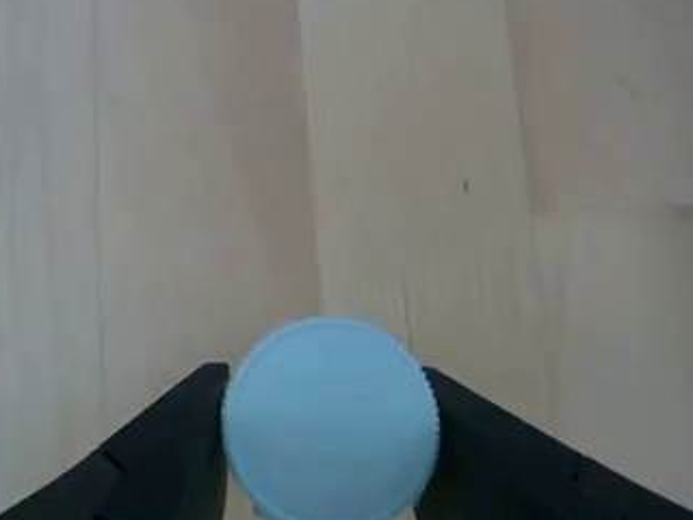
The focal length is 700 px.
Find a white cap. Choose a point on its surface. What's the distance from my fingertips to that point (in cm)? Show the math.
Where the fingertips would meet: at (320, 403), depth ≈ 11.0 cm
White cap: at (330, 423), depth ≈ 8.9 cm
Forward = object depth - fingertip depth = 8.9 - 11.0 = -2.1 cm
Right of the fingertips ≈ -0.1 cm
Down from the fingertips ≈ -0.1 cm
Total distance = √(forward² + right² + down²) = √((-2.1)² + (-0.1)² + (-0.1)²) = 2.1 cm
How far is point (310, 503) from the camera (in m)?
0.087
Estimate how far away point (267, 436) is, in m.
0.089
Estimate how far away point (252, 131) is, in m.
0.154
